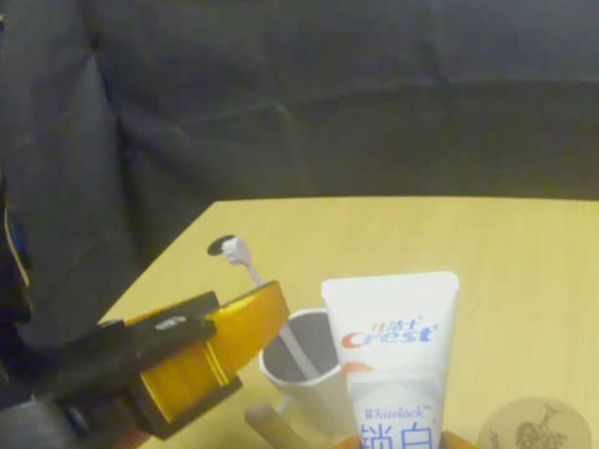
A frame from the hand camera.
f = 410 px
Operator: Find how much deeper point (166, 220) is than point (483, 295) in this image. Measure in centimetres.
Robot: 68.6 centimetres
Operator: Find how much deeper point (329, 89) is than point (504, 64) in this image. Measure in centimetres.
Robot: 20.0 centimetres
Operator: Find how much deeper point (303, 125) is than point (477, 165) in this image. Measure in centimetres.
Robot: 15.7 centimetres
Operator: From point (303, 125), how far is point (274, 25) in centimetres?
Robot: 22.8 centimetres
Operator: Point (274, 25) is how far from the camera in centimetres?
Robot: 65.7 centimetres
